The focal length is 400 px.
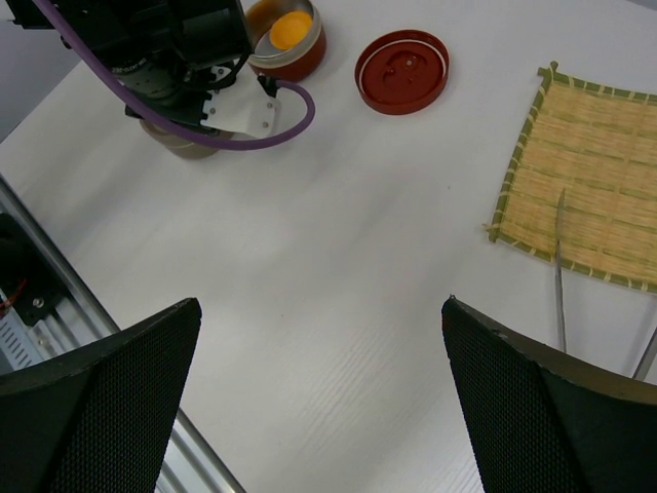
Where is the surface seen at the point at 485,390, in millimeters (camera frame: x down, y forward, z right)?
(39, 109, 43)

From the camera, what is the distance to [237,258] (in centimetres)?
49.4

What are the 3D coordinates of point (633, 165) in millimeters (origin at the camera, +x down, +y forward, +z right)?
(-86, 405, 312)

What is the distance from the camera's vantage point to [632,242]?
383 mm

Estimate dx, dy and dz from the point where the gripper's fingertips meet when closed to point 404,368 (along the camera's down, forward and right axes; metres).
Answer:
(0.099, 0.257, 0.081)

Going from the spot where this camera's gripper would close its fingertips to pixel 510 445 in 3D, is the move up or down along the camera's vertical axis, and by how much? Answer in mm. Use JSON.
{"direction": "down", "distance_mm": 26}

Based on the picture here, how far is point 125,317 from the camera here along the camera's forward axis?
508mm

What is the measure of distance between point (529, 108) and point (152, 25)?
15.56 inches

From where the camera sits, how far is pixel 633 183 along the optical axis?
400 mm

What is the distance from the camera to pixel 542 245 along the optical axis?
1.309 feet

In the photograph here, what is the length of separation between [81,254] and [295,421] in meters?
0.384

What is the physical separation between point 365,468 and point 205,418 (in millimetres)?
183

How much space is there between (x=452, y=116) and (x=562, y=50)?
0.484 feet

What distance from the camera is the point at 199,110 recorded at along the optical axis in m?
0.387

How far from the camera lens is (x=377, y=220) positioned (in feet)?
1.517

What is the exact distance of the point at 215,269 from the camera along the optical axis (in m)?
0.497

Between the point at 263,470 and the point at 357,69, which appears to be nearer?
the point at 263,470

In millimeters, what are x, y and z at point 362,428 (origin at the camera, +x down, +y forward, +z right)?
(178, 399, 34)

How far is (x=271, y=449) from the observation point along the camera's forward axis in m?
0.415

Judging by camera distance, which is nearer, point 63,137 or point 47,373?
point 47,373

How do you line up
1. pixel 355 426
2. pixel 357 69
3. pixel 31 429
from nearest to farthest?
pixel 31 429 < pixel 355 426 < pixel 357 69

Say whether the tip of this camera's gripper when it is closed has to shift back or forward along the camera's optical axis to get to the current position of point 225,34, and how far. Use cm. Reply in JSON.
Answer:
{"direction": "forward", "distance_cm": 15.0}

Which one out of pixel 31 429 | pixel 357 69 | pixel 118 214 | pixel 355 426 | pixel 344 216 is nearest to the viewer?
pixel 31 429

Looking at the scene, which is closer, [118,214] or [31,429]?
[31,429]

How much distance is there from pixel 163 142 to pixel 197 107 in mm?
162

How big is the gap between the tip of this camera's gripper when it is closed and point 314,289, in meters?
0.309

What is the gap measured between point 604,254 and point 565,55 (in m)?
0.244
